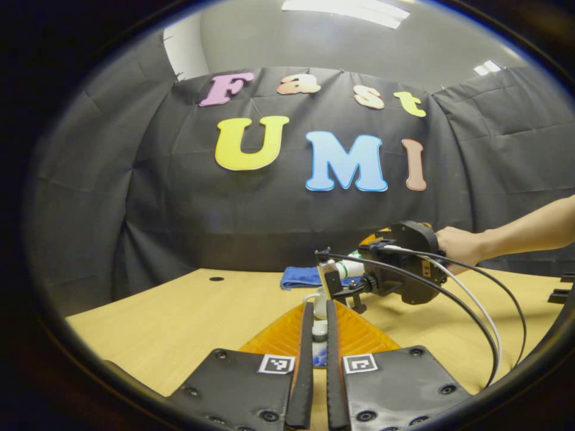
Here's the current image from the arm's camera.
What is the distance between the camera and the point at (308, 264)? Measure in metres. 0.754 metres
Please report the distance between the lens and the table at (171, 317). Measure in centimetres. 30.7 centimetres
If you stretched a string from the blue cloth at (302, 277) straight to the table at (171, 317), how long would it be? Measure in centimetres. 41.9 centimetres
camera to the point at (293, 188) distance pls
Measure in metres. 0.774 metres
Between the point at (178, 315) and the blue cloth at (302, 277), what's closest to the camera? The point at (178, 315)
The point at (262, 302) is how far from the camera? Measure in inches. 17.6 inches
